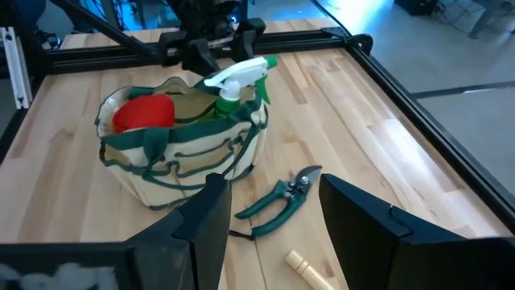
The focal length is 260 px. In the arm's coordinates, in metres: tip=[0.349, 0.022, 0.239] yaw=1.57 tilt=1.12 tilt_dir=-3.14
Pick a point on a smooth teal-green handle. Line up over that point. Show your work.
Smooth teal-green handle: at (276, 194)
Going straight down, the gripper lands: below the picture
Gap right in the picture: about 0.015 m
Gap up in the picture: about 0.146 m
Picture right, in the arm's axes = (cos(yaw), sin(yaw)) = (cos(1.57), sin(1.57)) = (0.001, 1.000)
Picture up, in the arm's axes = (-sin(yaw), cos(yaw)) = (-1.000, 0.001)
Move = gap right * picture right + gap up * picture up = 0.015 * (0.001, 1.000) + 0.146 * (-1.000, 0.001) = (-0.146, 0.015) m
Target = tip + move = (0.349, 0.022) + (-0.146, 0.015) = (0.203, 0.037) m
Distance to move = sqrt((-0.146)^2 + 0.015^2) = 0.147 m
Lined up already (within 0.02 m)? 0.147 >= 0.02, so no
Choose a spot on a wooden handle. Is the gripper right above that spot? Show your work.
Wooden handle: at (295, 261)
Going straight down, the gripper lands: below the picture
Gap right in the picture: about 0.034 m
Gap up in the picture: about 0.054 m
Picture right, in the arm's axes = (cos(yaw), sin(yaw)) = (cos(1.57), sin(1.57)) = (0.001, 1.000)
Picture up, in the arm's axes = (-sin(yaw), cos(yaw)) = (-1.000, 0.001)
Move = gap right * picture right + gap up * picture up = 0.034 * (0.001, 1.000) + 0.054 * (-1.000, 0.001) = (-0.054, 0.034) m
Target = tip + move = (0.349, 0.022) + (-0.054, 0.034) = (0.295, 0.056) m
Distance to move = sqrt((-0.054)^2 + 0.034^2) = 0.064 m
Lined up (within 0.02 m)? 0.064 >= 0.02, so no
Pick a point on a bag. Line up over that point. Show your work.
Bag: at (162, 159)
Going straight down, the gripper lands: below the picture
Gap right in the picture: about -0.111 m
Gap up in the picture: about 0.115 m
Picture right, in the arm's axes = (cos(yaw), sin(yaw)) = (cos(1.57), sin(1.57)) = (0.001, 1.000)
Picture up, in the arm's axes = (-sin(yaw), cos(yaw)) = (-1.000, 0.001)
Move = gap right * picture right + gap up * picture up = -0.111 * (0.001, 1.000) + 0.115 * (-1.000, 0.001) = (-0.115, -0.111) m
Target = tip + move = (0.349, 0.022) + (-0.115, -0.111) = (0.234, -0.089) m
Distance to move = sqrt((-0.115)^2 + (-0.111)^2) = 0.160 m
Lined up already (within 0.02 m)? 0.160 >= 0.02, so no
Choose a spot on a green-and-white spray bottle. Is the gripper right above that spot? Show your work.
Green-and-white spray bottle: at (245, 73)
Going straight down, the gripper lands: below the picture
Gap right in the picture: about -0.024 m
Gap up in the picture: about 0.204 m
Picture right, in the arm's axes = (cos(yaw), sin(yaw)) = (cos(1.57), sin(1.57)) = (0.001, 1.000)
Picture up, in the arm's axes = (-sin(yaw), cos(yaw)) = (-1.000, 0.001)
Move = gap right * picture right + gap up * picture up = -0.024 * (0.001, 1.000) + 0.204 * (-1.000, 0.001) = (-0.204, -0.024) m
Target = tip + move = (0.349, 0.022) + (-0.204, -0.024) = (0.145, -0.002) m
Distance to move = sqrt((-0.204)^2 + (-0.024)^2) = 0.205 m
Lined up (within 0.02 m)? 0.205 >= 0.02, so no
